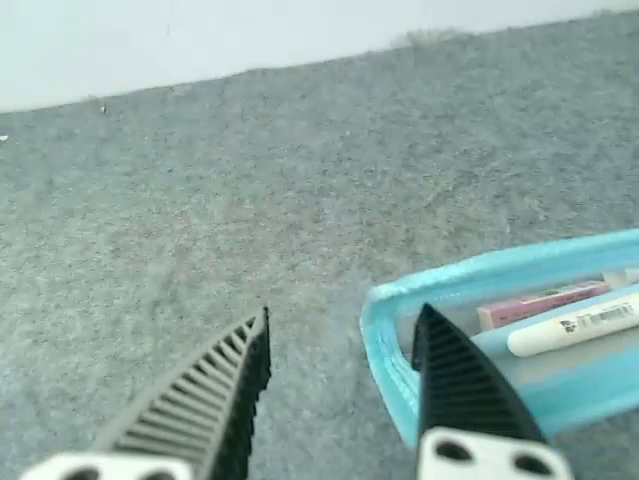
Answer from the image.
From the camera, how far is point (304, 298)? Depth: 0.262 metres.
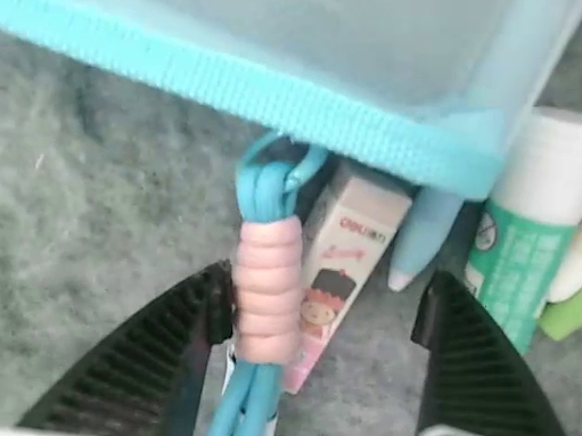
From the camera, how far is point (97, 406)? Depth: 0.084 metres.
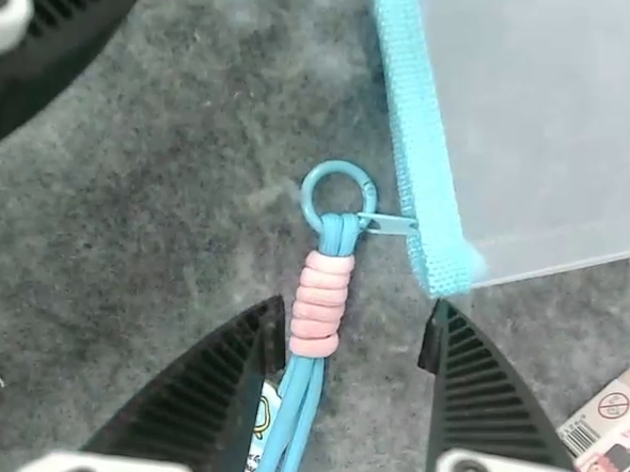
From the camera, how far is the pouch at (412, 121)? Depth: 0.150 metres.
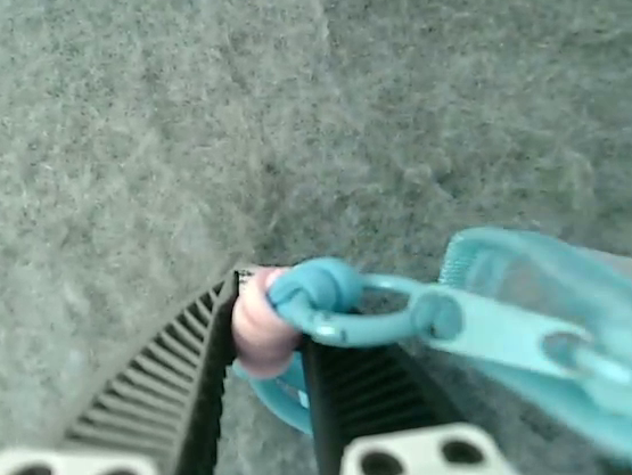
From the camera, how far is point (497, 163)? Depth: 0.156 metres.
